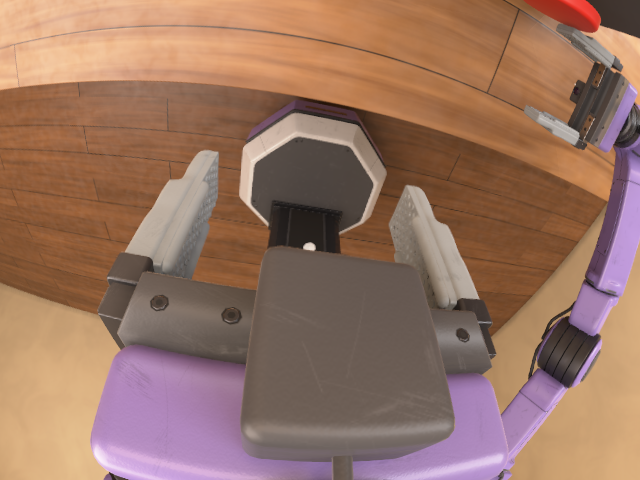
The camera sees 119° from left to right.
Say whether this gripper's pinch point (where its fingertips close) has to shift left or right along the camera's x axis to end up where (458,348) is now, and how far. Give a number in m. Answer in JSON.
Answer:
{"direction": "right", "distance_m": 0.042}

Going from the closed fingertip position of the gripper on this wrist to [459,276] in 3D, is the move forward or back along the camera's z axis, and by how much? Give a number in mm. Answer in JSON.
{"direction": "back", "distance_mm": 48}

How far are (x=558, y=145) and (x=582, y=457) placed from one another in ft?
6.53

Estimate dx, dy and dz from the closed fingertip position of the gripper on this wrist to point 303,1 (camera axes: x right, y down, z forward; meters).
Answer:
(-0.015, -0.257, 0.134)

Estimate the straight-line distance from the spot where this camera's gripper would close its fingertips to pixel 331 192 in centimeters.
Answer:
87.1

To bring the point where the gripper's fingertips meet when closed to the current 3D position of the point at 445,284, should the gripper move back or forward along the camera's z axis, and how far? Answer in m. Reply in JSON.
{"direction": "back", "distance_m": 0.051}

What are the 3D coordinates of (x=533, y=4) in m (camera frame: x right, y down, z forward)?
(0.202, -0.223, 0.181)

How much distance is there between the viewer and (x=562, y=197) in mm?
1306

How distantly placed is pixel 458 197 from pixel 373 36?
116.2 cm

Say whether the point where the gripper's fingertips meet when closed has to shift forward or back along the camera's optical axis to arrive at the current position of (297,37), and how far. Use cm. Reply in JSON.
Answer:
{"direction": "forward", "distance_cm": 16.6}

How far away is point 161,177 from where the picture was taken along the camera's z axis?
1.23 meters

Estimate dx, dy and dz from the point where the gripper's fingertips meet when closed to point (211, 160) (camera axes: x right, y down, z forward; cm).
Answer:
(-4.5, -1.1, -2.4)

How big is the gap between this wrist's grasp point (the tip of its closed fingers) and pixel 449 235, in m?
0.07

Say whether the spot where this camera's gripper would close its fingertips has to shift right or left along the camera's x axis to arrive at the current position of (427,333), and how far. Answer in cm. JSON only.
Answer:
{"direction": "right", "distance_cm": 2.3}

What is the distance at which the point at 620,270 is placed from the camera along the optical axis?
0.28m

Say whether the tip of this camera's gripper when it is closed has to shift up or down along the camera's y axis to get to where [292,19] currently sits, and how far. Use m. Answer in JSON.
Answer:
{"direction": "up", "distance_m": 0.240}

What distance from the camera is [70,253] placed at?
1.55m

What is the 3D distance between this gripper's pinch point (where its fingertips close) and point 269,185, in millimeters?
866

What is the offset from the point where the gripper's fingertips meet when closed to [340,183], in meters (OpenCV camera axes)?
(0.072, -0.158, 0.836)

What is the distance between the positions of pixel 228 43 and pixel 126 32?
0.15 metres
